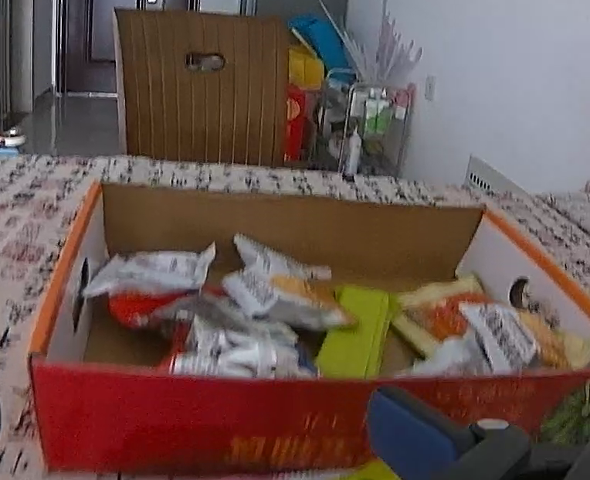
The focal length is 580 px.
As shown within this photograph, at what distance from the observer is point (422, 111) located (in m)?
2.043

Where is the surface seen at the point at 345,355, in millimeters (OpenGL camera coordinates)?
(31, -68, -336)

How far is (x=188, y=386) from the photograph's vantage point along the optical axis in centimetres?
22.5

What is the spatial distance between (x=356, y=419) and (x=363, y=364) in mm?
81

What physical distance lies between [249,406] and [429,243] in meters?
0.288

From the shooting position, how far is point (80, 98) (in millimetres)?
4200

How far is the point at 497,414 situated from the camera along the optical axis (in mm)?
269

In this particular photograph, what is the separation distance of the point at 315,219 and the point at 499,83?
1287 millimetres

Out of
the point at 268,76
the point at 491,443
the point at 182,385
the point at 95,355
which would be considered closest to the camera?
the point at 491,443

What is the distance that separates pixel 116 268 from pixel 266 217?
0.126 meters

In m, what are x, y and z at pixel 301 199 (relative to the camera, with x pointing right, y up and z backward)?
(0.005, 0.031, -0.447)

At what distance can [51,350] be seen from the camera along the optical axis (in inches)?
9.44

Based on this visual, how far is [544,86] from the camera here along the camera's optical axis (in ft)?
4.340

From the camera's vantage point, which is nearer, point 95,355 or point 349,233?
point 95,355

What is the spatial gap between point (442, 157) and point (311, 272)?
4.997 feet

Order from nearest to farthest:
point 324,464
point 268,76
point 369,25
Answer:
point 324,464 < point 268,76 < point 369,25

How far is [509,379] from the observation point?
0.845ft

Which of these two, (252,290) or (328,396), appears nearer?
(328,396)

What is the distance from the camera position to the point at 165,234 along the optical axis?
43.7 cm

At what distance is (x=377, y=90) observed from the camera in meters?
1.999

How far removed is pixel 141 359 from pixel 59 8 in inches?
181.84

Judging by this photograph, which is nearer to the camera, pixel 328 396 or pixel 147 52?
pixel 328 396

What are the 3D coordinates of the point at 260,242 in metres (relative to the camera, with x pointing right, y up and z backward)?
(-0.027, -0.002, -0.454)
